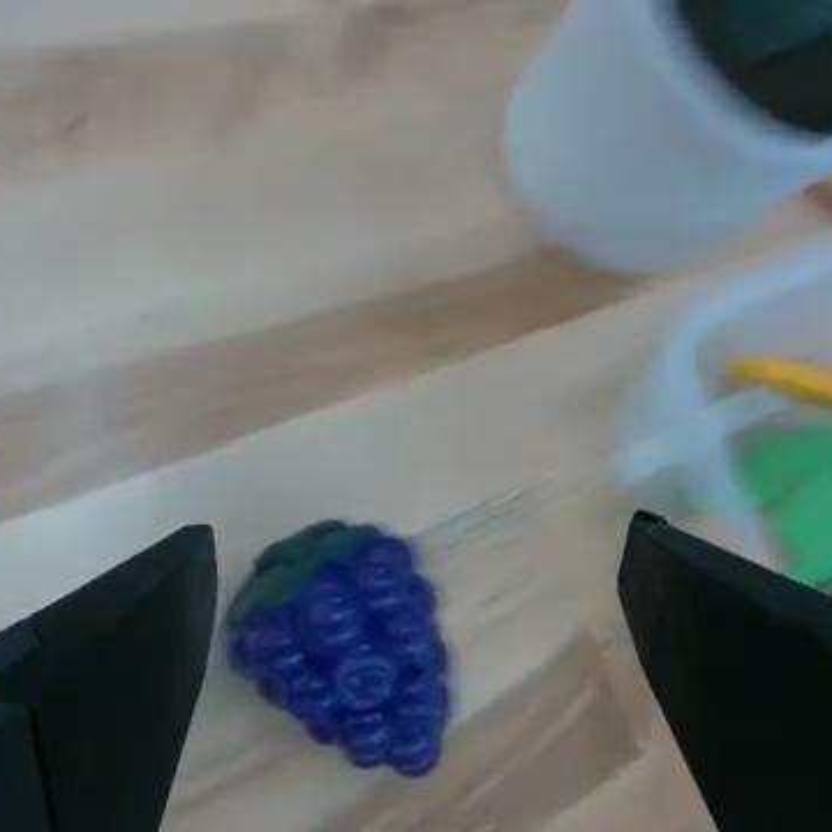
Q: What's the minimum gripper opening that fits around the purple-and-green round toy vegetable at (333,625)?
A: 5.4 centimeters
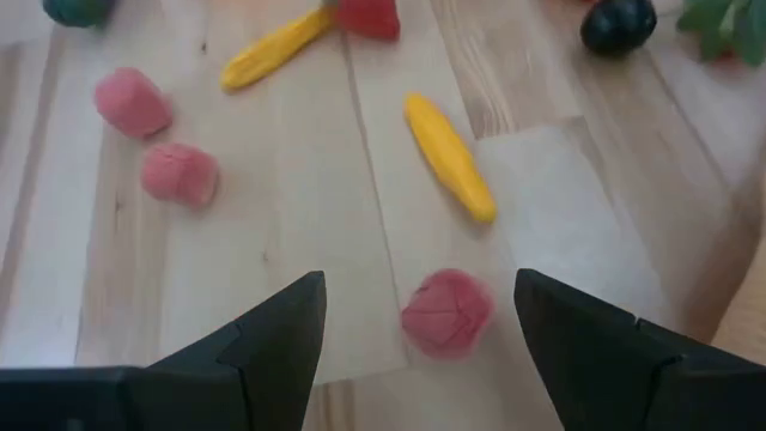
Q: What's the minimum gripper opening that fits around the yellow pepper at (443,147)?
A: 1.5 centimeters
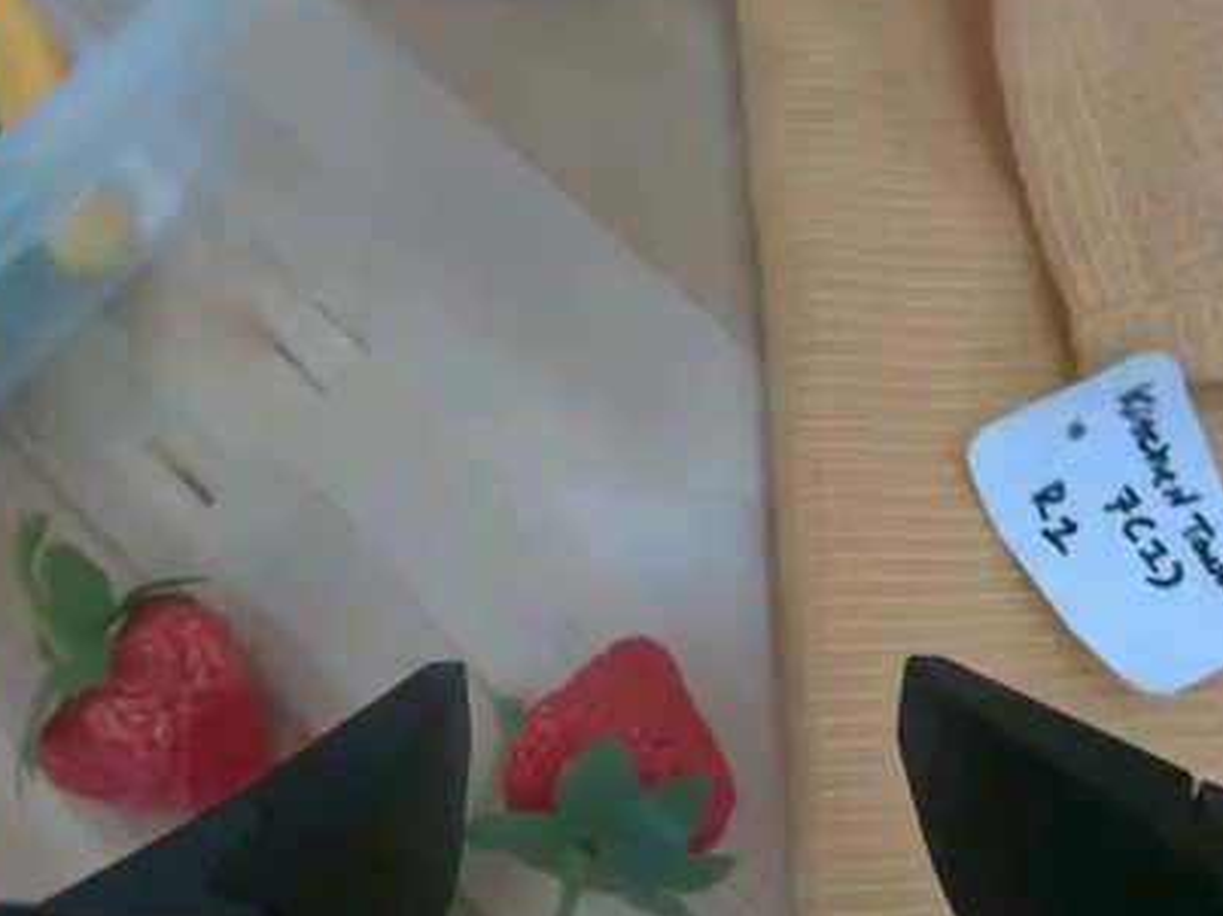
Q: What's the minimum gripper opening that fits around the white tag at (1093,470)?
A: 3.3 centimeters
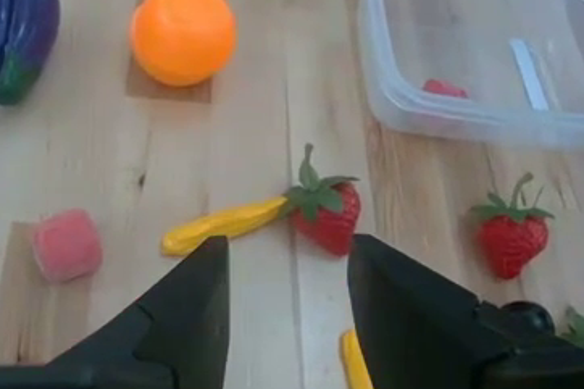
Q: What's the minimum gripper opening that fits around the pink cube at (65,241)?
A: 2.5 centimeters
